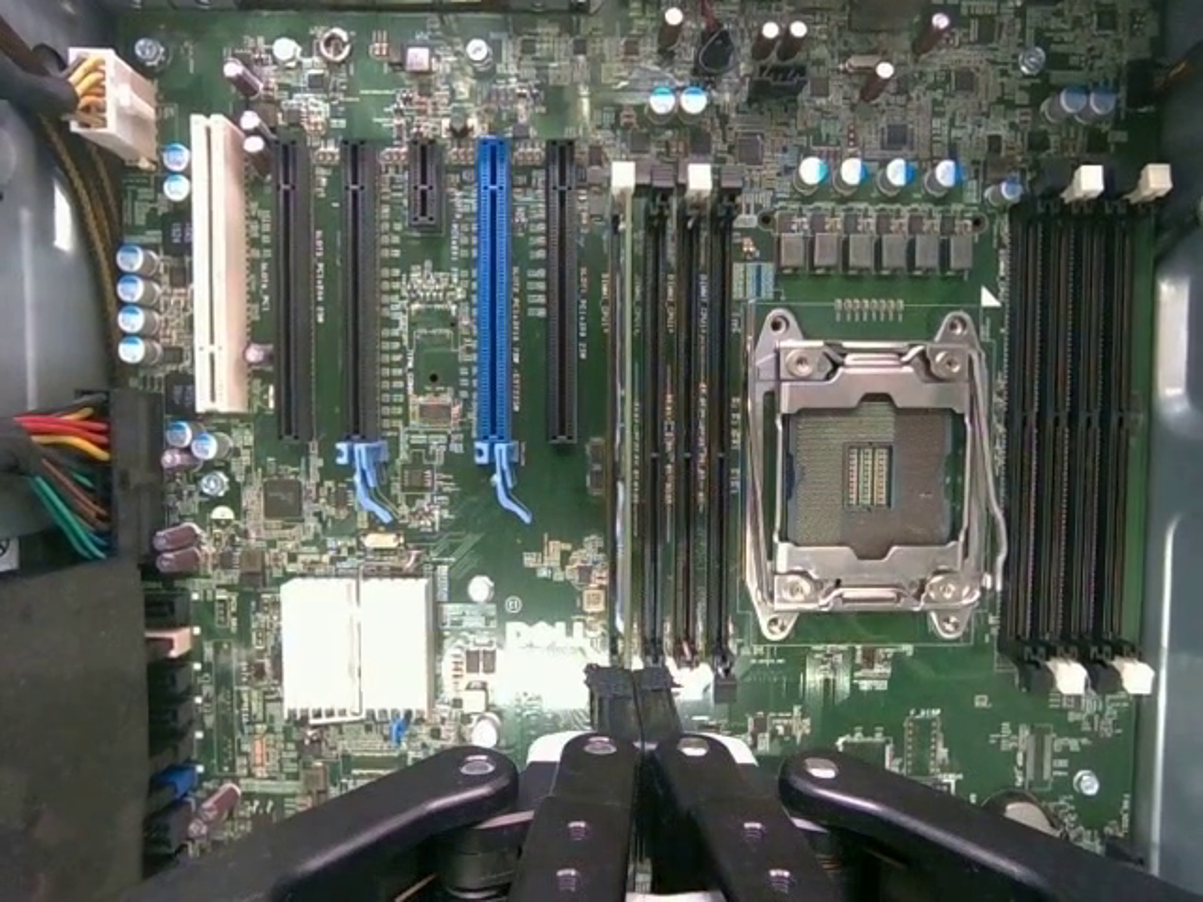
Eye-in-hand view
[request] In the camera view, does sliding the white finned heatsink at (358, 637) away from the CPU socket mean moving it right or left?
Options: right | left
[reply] left
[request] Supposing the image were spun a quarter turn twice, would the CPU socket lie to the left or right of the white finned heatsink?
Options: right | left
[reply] left
